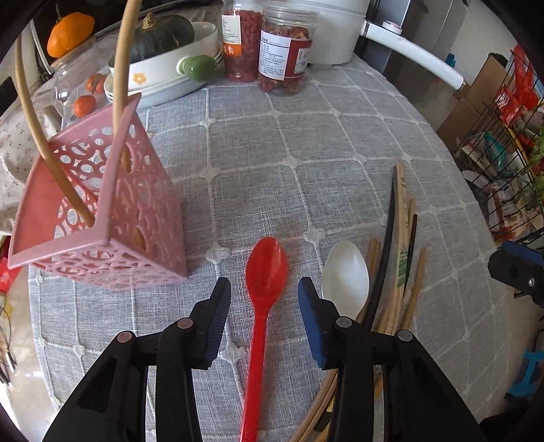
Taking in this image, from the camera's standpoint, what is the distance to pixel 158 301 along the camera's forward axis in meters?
0.126

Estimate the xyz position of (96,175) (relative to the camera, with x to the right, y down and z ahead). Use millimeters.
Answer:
(-114, -32, 99)

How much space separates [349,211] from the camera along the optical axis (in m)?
0.168

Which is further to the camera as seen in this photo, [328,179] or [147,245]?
[328,179]

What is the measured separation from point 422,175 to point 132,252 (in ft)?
0.896

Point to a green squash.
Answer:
[163,37]

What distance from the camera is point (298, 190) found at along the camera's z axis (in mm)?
172

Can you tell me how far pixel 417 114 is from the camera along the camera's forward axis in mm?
251

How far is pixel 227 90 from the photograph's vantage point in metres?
0.223

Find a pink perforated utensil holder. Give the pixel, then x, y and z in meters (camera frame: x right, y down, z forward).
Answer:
(101, 211), at (-0.050, -0.004, 0.047)

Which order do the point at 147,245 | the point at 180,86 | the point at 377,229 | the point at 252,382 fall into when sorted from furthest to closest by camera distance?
the point at 180,86, the point at 377,229, the point at 252,382, the point at 147,245

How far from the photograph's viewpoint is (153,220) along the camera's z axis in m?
0.094

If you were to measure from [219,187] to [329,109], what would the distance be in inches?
6.50

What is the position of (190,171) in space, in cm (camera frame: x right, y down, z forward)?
(-7.2, -4.4, 17.1)

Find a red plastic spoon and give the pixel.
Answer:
(263, 290)

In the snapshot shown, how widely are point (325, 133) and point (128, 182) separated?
0.635ft

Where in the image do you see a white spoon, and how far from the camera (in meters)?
[345,275], 0.139 meters

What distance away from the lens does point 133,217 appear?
7.1 cm

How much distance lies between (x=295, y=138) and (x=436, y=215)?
0.171m

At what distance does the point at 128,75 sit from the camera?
0.059 metres

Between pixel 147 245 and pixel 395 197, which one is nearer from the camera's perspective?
pixel 147 245

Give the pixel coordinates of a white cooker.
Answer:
[336,30]
